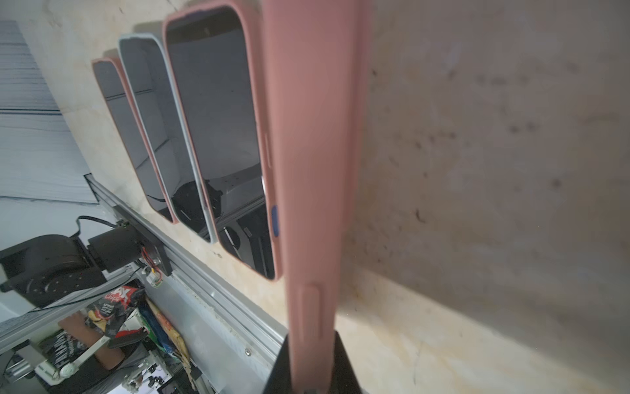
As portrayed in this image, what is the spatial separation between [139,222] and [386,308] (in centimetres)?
41.1

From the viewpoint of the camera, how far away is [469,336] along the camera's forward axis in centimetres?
8.9

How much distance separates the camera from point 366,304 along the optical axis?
0.120 meters

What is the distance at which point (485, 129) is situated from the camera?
6.0cm

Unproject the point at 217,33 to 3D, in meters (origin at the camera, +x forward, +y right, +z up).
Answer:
(0.086, -0.036, 0.062)

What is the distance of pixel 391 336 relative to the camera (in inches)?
4.62

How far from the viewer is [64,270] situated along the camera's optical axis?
29.8cm

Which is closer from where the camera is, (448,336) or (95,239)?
(448,336)

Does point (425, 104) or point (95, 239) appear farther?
point (95, 239)

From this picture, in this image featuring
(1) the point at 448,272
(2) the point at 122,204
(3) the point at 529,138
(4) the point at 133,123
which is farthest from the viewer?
(2) the point at 122,204

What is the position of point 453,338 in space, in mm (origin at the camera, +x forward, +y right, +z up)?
(94, 61, -53)

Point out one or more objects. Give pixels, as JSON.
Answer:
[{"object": "matte pink-cased phone", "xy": [313, 153]}]

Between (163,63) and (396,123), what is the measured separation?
0.124 m

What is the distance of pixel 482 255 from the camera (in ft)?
0.244

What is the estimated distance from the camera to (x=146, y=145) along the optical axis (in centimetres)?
17.7

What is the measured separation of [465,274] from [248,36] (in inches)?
4.41

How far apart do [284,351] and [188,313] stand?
1.259 feet

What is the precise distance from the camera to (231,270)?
215mm
